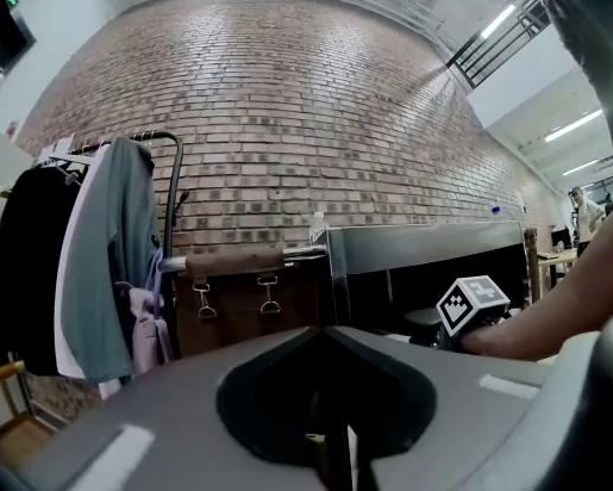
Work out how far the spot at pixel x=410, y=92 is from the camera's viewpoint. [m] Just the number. 1.125
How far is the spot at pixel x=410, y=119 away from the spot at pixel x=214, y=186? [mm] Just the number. 1390
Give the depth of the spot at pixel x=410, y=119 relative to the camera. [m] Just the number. 1.041
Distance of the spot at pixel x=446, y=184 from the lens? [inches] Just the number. 39.8
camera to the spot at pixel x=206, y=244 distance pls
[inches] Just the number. 26.5
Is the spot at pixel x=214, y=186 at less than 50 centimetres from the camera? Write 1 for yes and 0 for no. 0
